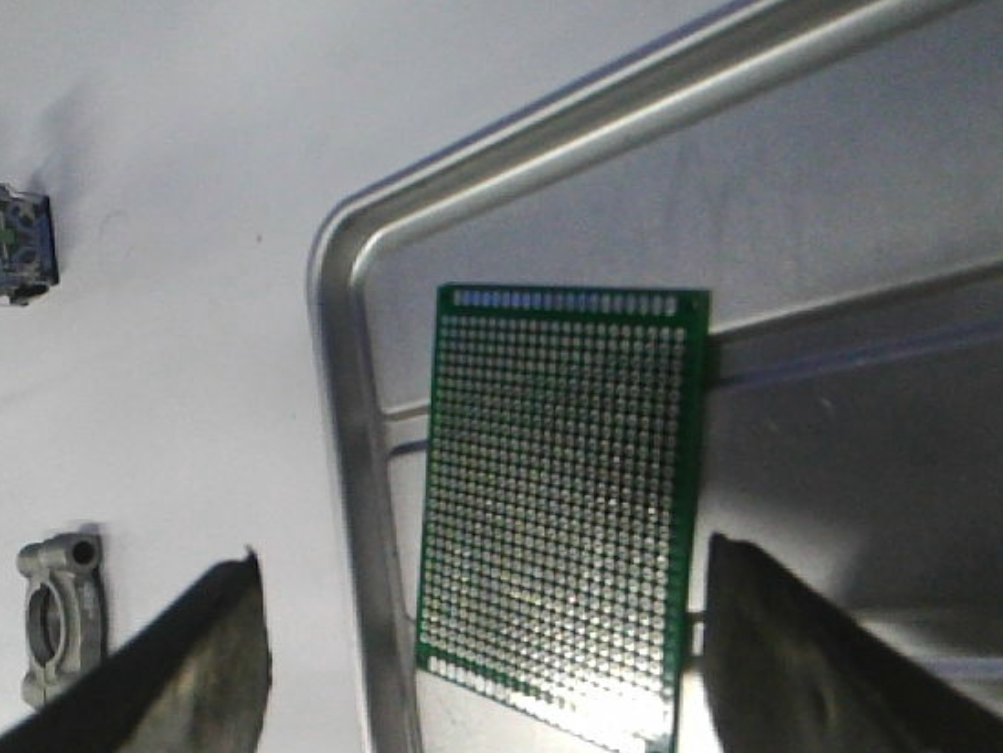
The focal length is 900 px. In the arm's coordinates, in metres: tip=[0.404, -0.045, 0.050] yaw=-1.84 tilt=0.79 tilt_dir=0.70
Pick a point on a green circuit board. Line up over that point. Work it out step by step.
Green circuit board: pixel (567, 392)
Spot straight below the gripper: (657, 571)
Error right in the picture ≈ -0.016 m
Error up in the picture ≈ 0.030 m
Picture right, in the arm's axes = (cos(yaw), sin(yaw)) = (cos(-1.84), sin(-1.84)) = (-0.266, -0.964)
Picture up, in the arm's axes = (-sin(yaw), cos(yaw)) = (0.964, -0.266)
Move = error right × picture right + error up × picture up = -0.016 × (-0.266, -0.964) + 0.030 × (0.964, -0.266) = (0.033, 0.007) m
Target = tip + move = (0.404, -0.045) + (0.033, 0.007) = (0.437, -0.038) m
Distance to move = √(0.033² + 0.007²) = 0.034 m
Already lined up (within 0.02 m)? 0.034 ≥ 0.02, so no
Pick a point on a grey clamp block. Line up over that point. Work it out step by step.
Grey clamp block: pixel (63, 593)
Spot straight below the gripper: (657, 571)
Error right in the picture ≈ -0.205 m
Error up in the picture ≈ -0.024 m
Picture right, in the arm's axes = (cos(yaw), sin(yaw)) = (cos(-1.84), sin(-1.84)) = (-0.266, -0.964)
Picture up, in the arm's axes = (-sin(yaw), cos(yaw)) = (0.964, -0.266)
Move = error right × picture right + error up × picture up = -0.205 × (-0.266, -0.964) + (-0.024) × (0.964, -0.266) = (0.031, 0.204) m
Target = tip + move = (0.404, -0.045) + (0.031, 0.204) = (0.435, 0.159) m
Distance to move = √(0.031² + 0.204²) = 0.206 m
Already lined up (within 0.02 m)? 0.206 ≥ 0.02, so no
